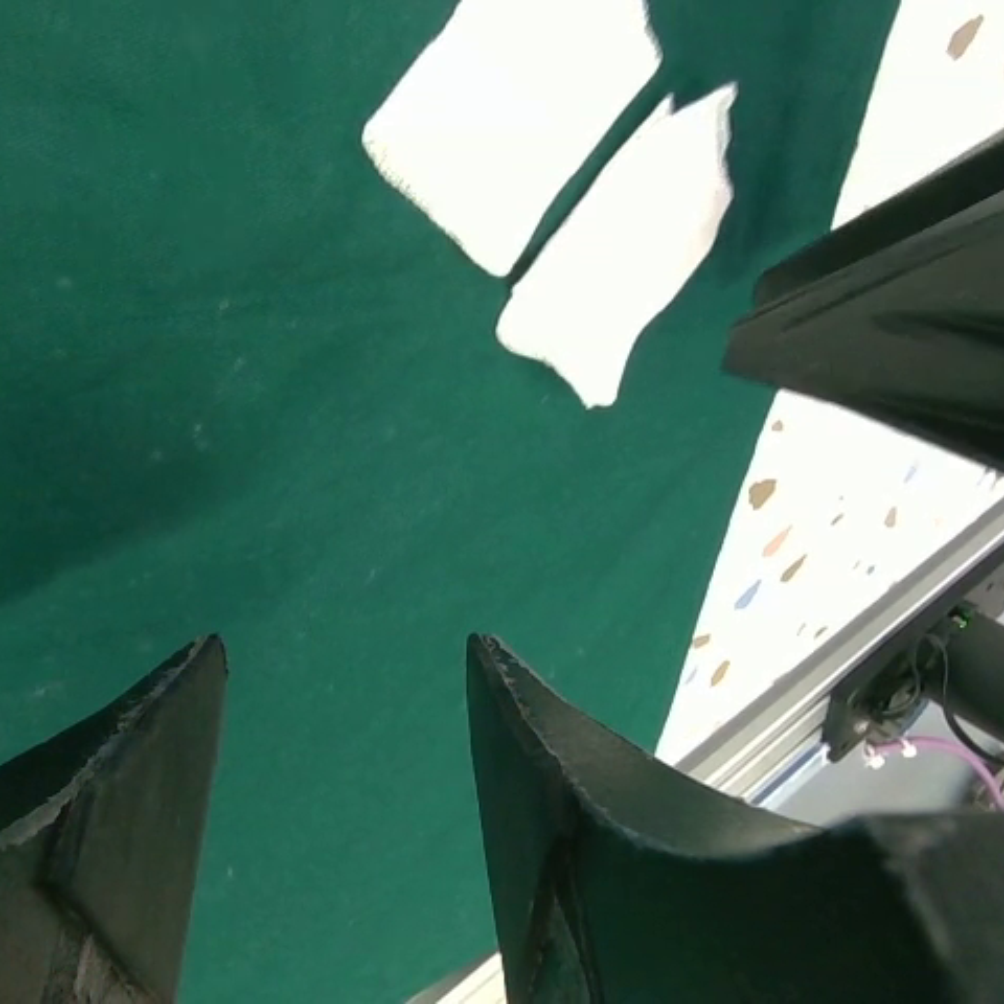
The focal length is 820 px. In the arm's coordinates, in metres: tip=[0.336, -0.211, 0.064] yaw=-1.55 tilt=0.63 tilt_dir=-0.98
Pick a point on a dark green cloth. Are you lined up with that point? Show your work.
Dark green cloth: pixel (97, 367)
Where the gripper would land, going straight down: (242, 529)
Offset right in the picture ≈ -0.026 m
Offset up in the picture ≈ 0.044 m
Picture right, in the arm's axes = (cos(yaw), sin(yaw)) = (cos(-1.55), sin(-1.55)) = (0.021, -1.000)
Picture up, in the arm's axes = (-sin(yaw), cos(yaw)) = (1.000, 0.021)
Move = offset right * picture right + offset up * picture up = -0.026 * (0.021, -1.000) + 0.044 * (1.000, 0.021) = (0.043, 0.027) m
Target = tip + move = (0.336, -0.211) + (0.043, 0.027) = (0.379, -0.184) m
Distance to move = sqrt(0.043^2 + 0.027^2) = 0.051 m
Lined up (within 0.02 m)? 0.051 >= 0.02, so no
